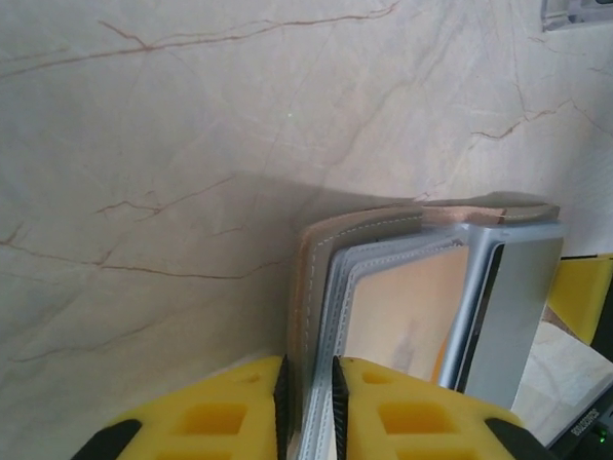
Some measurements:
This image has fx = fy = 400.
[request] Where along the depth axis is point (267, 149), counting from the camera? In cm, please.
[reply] 8.9 centimetres
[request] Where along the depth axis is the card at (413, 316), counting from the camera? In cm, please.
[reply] 12.4 centimetres
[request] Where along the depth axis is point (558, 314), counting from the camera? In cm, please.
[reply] 17.3 centimetres
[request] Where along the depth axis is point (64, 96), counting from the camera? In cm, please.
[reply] 6.4 centimetres
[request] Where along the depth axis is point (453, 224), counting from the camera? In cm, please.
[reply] 13.0 centimetres
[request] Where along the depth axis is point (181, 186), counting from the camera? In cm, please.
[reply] 8.0 centimetres
